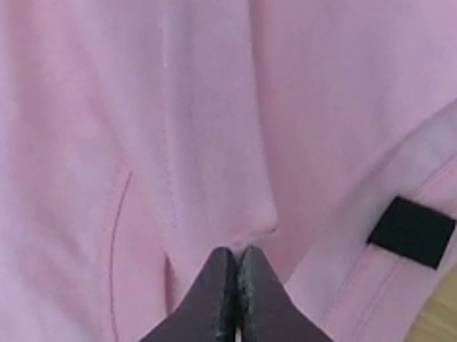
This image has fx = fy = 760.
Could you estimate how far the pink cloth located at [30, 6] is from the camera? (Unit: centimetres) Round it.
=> 22 cm.
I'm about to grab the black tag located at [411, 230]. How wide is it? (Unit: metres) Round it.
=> 0.02 m.
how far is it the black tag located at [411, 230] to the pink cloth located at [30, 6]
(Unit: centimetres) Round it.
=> 13 cm.
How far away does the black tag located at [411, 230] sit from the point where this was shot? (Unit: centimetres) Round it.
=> 21 cm.
